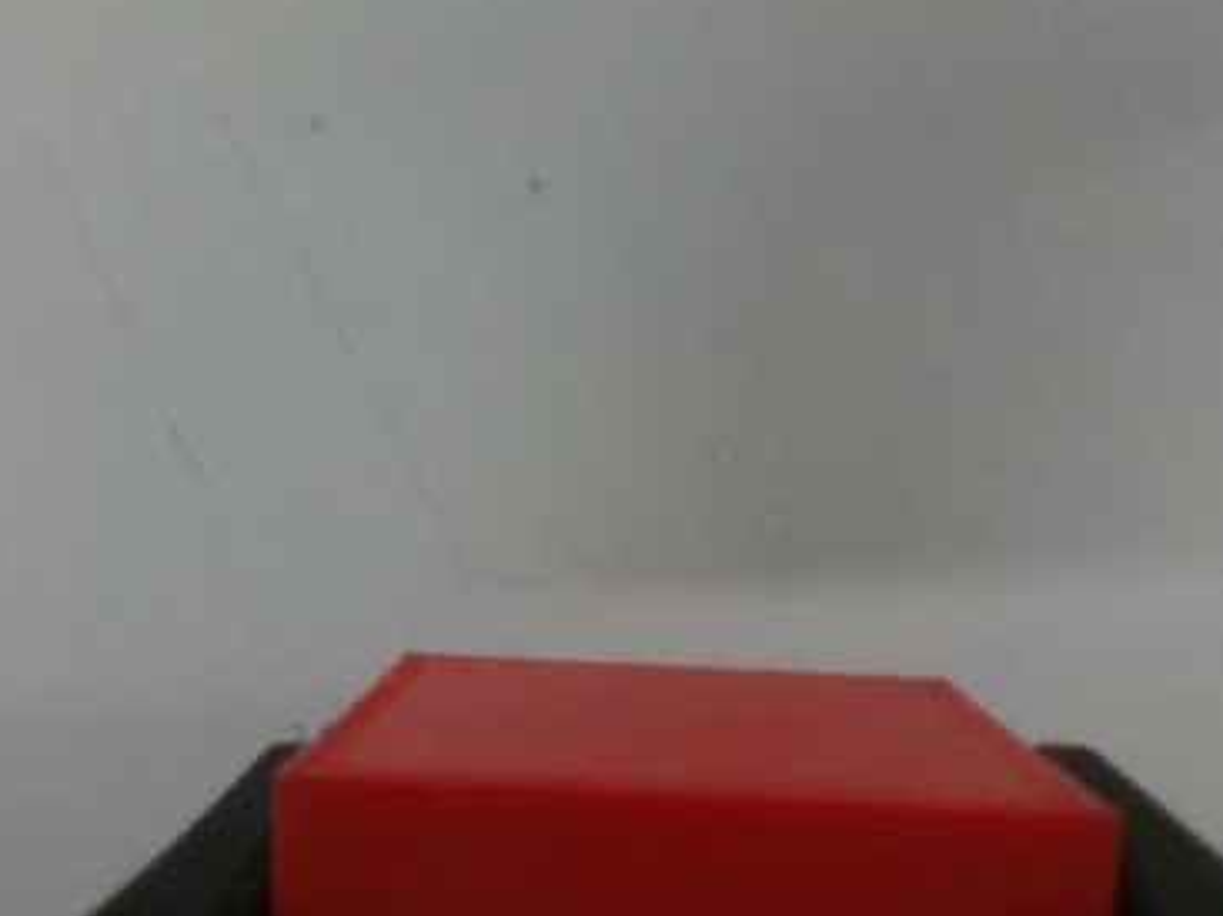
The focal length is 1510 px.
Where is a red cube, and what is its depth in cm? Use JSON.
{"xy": [639, 870], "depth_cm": 9.3}
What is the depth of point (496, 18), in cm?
19.5
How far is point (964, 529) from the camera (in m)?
0.19
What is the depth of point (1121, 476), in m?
0.19
